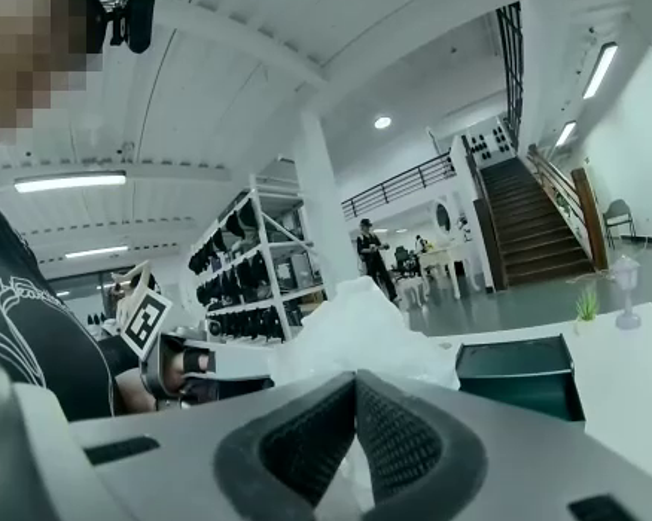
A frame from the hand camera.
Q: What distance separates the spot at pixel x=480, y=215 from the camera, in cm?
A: Around 253.5 cm.
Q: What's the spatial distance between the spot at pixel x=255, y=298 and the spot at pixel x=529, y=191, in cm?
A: Around 524.4 cm.
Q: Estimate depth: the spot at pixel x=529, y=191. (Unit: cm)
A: Around 335.9 cm.
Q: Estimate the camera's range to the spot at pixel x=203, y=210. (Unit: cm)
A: Around 392.8 cm.
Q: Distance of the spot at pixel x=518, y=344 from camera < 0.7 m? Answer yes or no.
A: Yes.
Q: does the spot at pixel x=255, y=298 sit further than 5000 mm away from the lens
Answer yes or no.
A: No.
